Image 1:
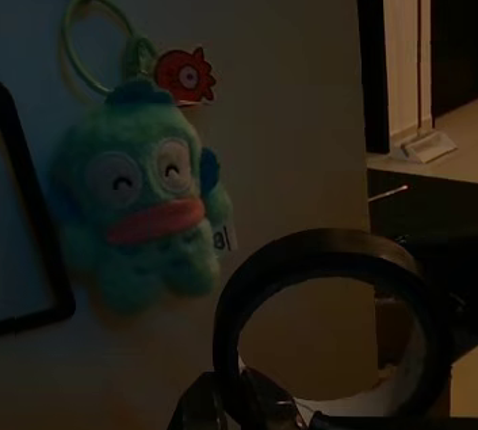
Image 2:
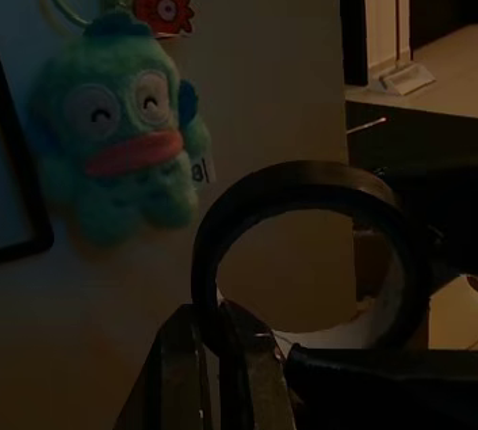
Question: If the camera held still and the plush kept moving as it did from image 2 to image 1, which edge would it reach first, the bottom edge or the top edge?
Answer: The bottom edge.

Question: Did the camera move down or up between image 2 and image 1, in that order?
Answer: Up.

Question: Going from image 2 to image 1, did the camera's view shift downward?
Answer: No.

